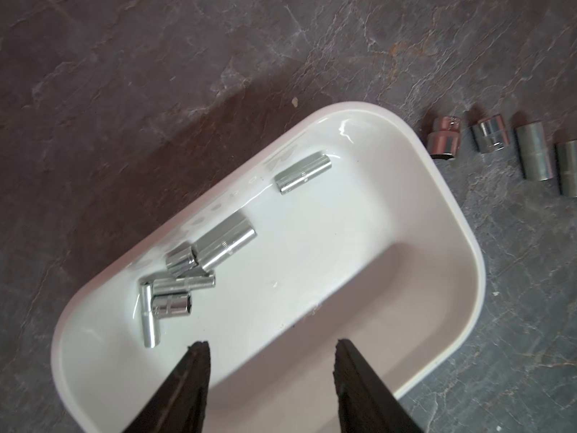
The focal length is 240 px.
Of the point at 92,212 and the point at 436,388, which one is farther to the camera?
the point at 436,388

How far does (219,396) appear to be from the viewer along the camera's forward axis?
0.660 ft

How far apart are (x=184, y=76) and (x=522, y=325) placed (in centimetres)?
37.4

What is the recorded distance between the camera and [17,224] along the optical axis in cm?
17.2

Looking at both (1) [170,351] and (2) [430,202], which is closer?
(2) [430,202]

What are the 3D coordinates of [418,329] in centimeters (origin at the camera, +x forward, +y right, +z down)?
(18.2, 9.2, 7.6)

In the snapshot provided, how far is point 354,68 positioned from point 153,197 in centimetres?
19.4

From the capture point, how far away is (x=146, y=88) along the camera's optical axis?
0.182 m

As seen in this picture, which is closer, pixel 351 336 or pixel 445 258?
pixel 445 258

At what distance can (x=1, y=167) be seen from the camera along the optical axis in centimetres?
16.7

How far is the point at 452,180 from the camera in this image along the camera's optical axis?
23.0 centimetres

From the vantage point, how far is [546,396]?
262mm

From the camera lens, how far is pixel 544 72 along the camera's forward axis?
23.9 cm

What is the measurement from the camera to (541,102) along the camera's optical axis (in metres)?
0.240

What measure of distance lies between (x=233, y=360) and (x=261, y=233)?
0.103 m

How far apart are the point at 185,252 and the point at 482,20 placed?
1.035 feet

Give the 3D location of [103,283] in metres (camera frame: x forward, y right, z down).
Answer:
(0.124, -0.100, 0.034)

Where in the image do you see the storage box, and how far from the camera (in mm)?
[415,210], 186 mm
